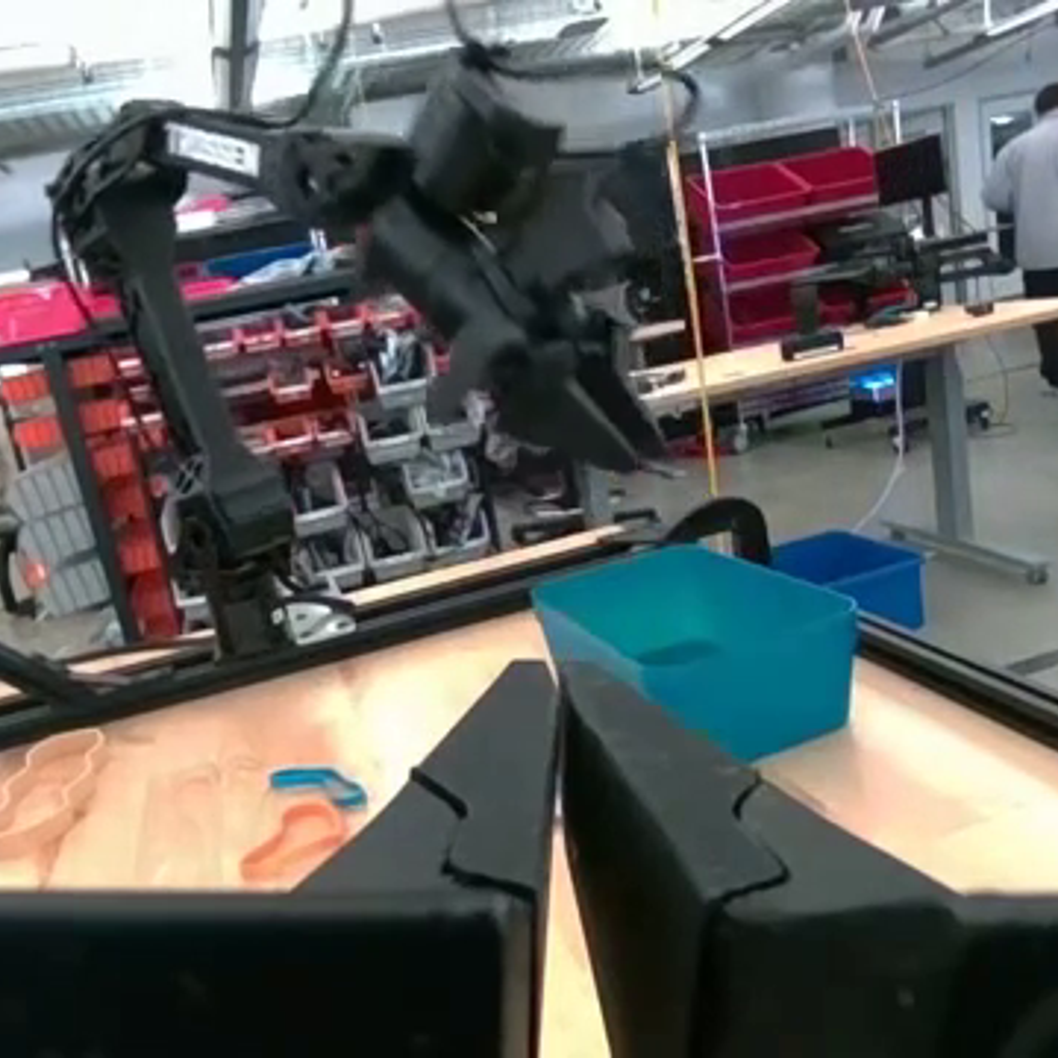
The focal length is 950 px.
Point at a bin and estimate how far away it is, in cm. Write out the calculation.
Location: (865, 568)
Opposite edges: (789, 543), (921, 593)
Apparent size = sqrt((921 - 789)^2 + (593 - 543)^2) = 141 px
True size: about 37.1 cm
Distance from the camera = focal length * true size / apparent size = 950 * 37.1 / 141 = 250.0 cm
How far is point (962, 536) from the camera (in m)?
2.97
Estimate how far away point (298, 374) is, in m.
2.38
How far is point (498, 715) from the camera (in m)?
0.09
